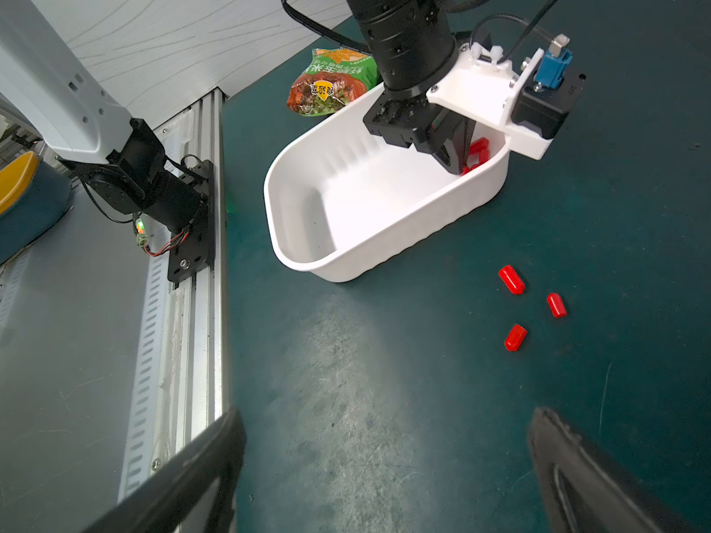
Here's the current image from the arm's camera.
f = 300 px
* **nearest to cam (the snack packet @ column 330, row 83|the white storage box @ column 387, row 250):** The white storage box.
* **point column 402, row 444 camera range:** 0.243 m.
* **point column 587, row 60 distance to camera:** 0.316 m.
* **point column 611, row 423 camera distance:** 0.193 m.
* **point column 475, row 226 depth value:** 0.291 m.
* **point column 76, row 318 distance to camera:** 0.510 m.
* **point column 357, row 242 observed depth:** 0.261 m.
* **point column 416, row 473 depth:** 0.231 m.
